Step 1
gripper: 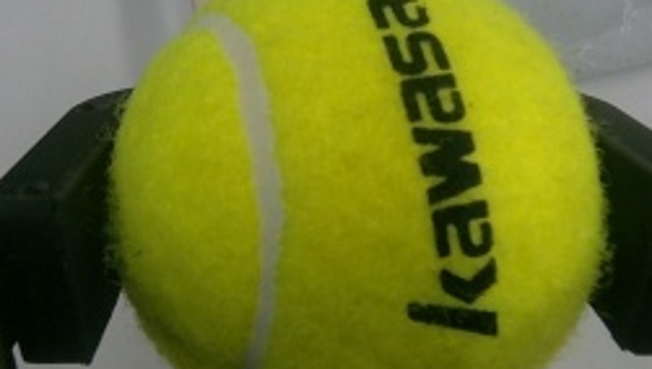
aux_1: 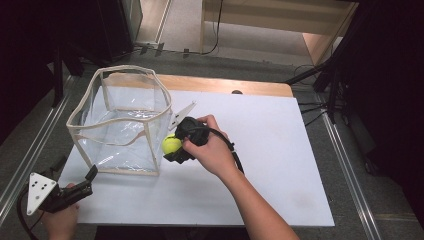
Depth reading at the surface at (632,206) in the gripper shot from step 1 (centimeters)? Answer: 8.2
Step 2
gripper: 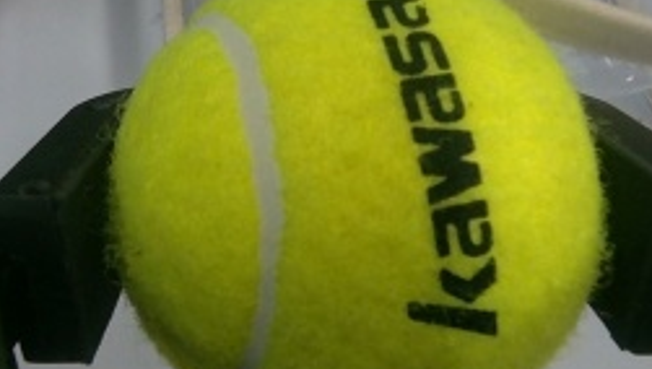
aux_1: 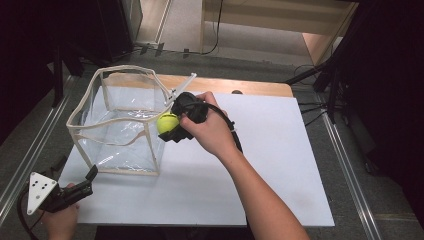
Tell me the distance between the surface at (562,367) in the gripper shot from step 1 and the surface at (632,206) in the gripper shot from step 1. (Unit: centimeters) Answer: 14.7
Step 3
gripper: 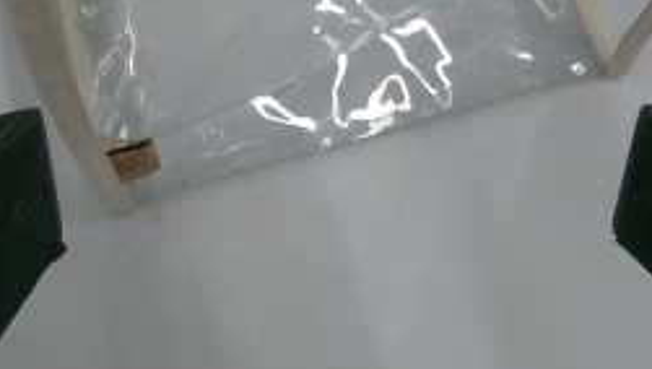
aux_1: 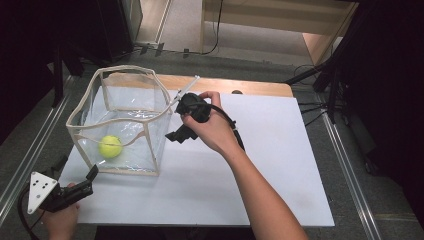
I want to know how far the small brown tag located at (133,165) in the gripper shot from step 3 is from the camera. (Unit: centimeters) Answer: 22.0
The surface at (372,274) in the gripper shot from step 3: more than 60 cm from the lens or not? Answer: no
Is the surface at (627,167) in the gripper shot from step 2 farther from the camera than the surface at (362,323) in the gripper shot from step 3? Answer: no
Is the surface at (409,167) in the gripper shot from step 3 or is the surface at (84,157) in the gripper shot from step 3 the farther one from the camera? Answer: surface at (409,167) in the gripper shot from step 3
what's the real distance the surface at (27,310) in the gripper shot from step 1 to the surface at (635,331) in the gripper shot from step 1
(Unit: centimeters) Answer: 8.4
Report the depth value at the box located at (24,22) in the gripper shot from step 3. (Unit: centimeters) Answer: 12.1
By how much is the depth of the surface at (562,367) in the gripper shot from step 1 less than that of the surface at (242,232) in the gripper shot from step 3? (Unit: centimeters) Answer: 4.5
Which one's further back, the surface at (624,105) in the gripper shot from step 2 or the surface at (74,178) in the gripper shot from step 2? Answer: surface at (624,105) in the gripper shot from step 2
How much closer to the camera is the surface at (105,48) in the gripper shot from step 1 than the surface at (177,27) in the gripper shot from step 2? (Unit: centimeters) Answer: 6.3
